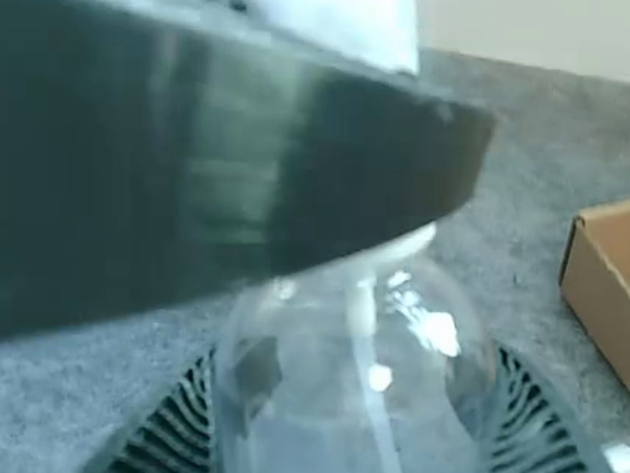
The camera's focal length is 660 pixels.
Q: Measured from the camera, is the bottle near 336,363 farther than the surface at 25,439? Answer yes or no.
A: no
